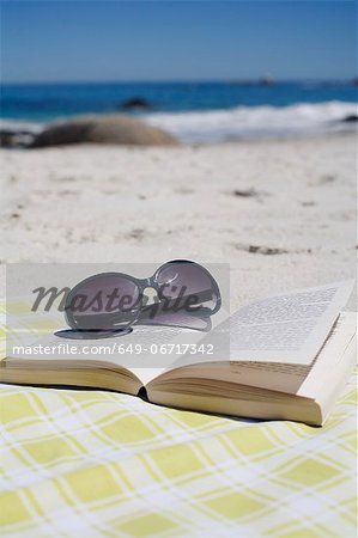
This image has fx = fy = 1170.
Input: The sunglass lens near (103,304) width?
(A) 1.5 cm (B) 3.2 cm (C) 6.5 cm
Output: C
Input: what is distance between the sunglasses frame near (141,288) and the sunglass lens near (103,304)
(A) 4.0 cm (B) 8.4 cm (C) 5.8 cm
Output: A
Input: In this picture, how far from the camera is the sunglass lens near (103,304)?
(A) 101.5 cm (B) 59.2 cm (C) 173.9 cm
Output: A
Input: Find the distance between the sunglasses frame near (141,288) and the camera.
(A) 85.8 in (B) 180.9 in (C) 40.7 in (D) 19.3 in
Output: C
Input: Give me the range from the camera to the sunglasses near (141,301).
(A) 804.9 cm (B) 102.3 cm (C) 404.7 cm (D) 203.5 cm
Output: B
